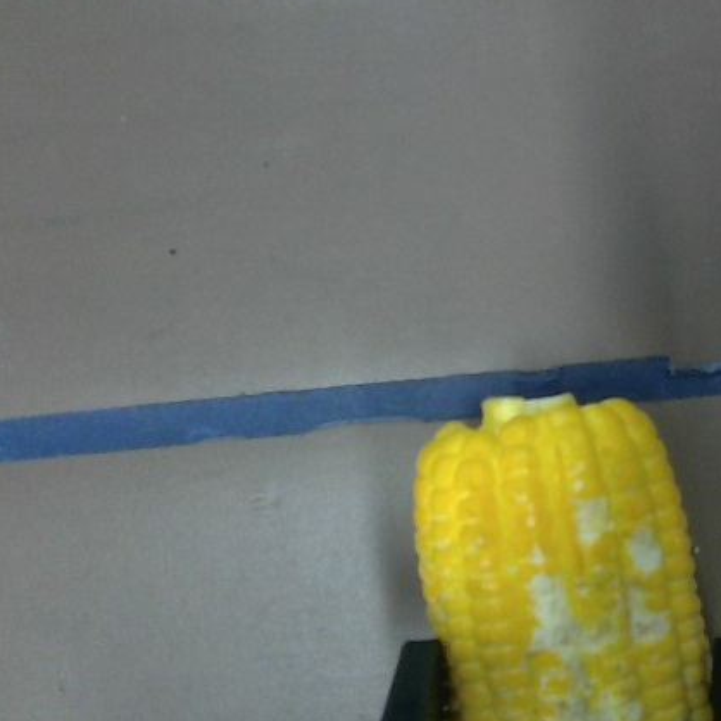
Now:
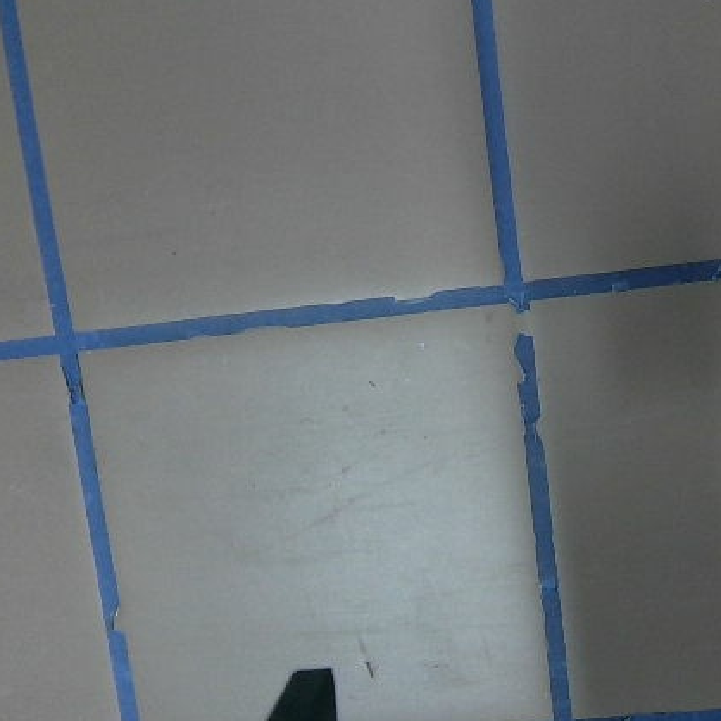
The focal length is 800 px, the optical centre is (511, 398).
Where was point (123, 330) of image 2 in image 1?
[42, 421]
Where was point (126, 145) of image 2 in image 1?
[85, 18]
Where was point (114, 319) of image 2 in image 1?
[24, 397]
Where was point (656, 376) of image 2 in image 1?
out of view
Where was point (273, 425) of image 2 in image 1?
[373, 648]
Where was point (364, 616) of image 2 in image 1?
out of view
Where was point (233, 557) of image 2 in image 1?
out of view
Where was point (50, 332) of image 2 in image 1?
out of view
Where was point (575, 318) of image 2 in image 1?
out of view
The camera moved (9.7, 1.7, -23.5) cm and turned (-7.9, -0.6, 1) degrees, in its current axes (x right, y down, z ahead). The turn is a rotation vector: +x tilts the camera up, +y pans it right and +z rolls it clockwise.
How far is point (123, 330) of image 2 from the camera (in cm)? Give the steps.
Same point in image 1: (42, 421)
Lens distortion: small
Corrected for the turn = (42, 421) rotated by (7.9, 0.6, -1) degrees = (50, 319)
Disparity in x = 50 − 123 = -73 px
Pixels from centre = 50 − 511 = -461 px
Depth = (focal length × move right − pixels from centre × move ahead) ÷ disparity = (800 × 9.7 − (-461) × (-23.5)) ÷ (-73) = (7760 − 10833.5) ÷ (-73) = -3073.5 ÷ (-73) = 42.1 cm
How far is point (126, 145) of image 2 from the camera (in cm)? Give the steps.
Same point in image 1: (85, 18)
Lens distortion: small
Corrected for the turn = (85, 18) rotated by (7.9, 0.6, -1) degrees = (54, -117)
Disparity in y = -117 − 145 = -262 px
Pixels from centre = -117 − 398 = -515 px
Depth = (focal length × move down − pixels from centre × move ahead) ÷ disparity = (800 × 1.7 − (-515) × (-23.5)) ÷ (-262) = (1360 − 12102.5) ÷ (-262) = -10742.5 ÷ (-262) = 41.0 cm
